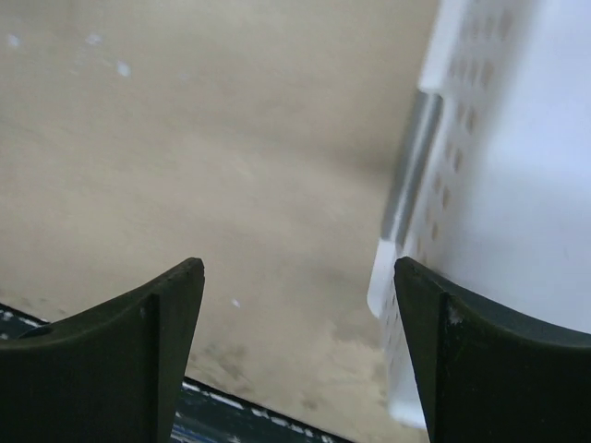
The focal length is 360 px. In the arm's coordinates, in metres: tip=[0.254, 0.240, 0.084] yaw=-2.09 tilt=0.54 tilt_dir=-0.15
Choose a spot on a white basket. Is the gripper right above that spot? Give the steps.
White basket: pixel (500, 207)
Going straight down, the gripper lands at: (326, 207)
Offset right in the picture ≈ 0.067 m
Offset up in the picture ≈ 0.034 m
Picture right, in the arm's axes = (cos(yaw), sin(yaw)) = (cos(-2.09), sin(-2.09)) = (-0.496, -0.868)
Picture up, in the arm's axes = (-sin(yaw), cos(yaw)) = (0.868, -0.496)
Move = offset right · picture right + offset up · picture up = 0.067 · (-0.496, -0.868) + 0.034 · (0.868, -0.496) = (-0.004, -0.075) m
New position = tip + move = (0.254, 0.240) + (-0.004, -0.075) = (0.250, 0.165) m
Distance to move = √((-0.004)² + (-0.075)²) = 0.075 m
Lined up (within 0.02 m)? 0.075 ≥ 0.02, so no
